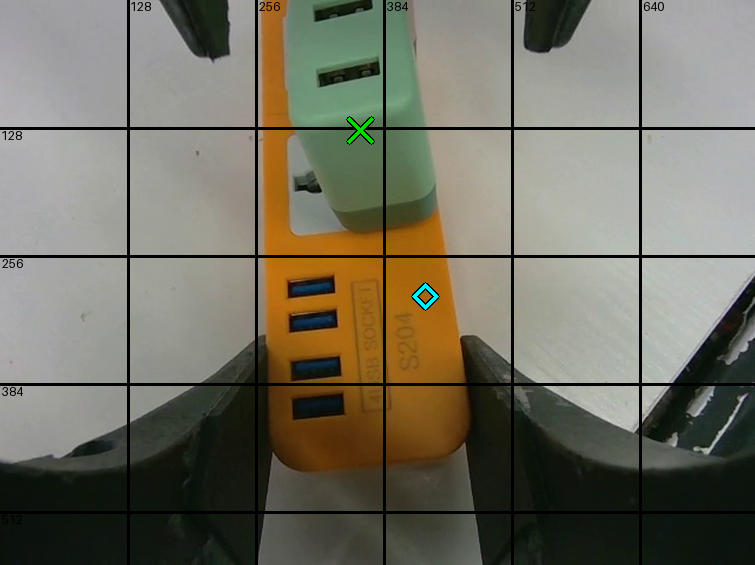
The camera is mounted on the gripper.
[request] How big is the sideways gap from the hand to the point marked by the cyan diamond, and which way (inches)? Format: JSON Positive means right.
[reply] {"right_in": 0.5}
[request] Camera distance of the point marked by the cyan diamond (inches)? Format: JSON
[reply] {"estimate_in": 5.0}
